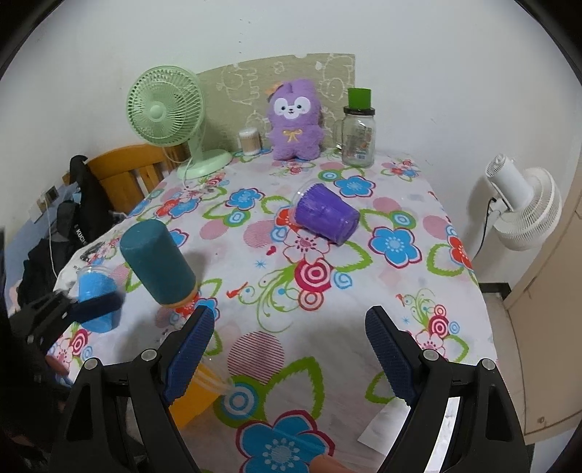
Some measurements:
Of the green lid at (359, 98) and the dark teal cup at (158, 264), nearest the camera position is the dark teal cup.
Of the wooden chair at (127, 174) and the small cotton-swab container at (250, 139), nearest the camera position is the small cotton-swab container.
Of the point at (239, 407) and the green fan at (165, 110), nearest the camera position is the point at (239, 407).
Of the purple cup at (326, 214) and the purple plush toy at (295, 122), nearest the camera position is the purple cup.
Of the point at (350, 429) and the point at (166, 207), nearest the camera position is the point at (350, 429).
